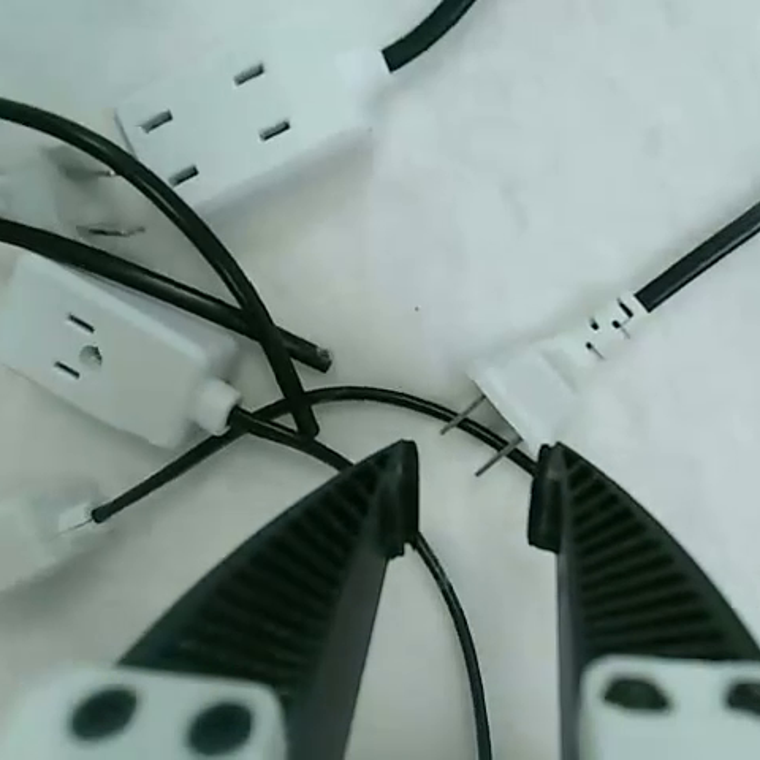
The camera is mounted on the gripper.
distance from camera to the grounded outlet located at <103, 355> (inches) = 6.5
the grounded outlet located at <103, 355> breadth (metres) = 0.031
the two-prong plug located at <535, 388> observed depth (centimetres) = 17.0
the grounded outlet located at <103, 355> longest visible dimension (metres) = 0.048
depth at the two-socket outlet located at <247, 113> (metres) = 0.164
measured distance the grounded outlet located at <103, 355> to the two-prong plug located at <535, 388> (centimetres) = 10.1
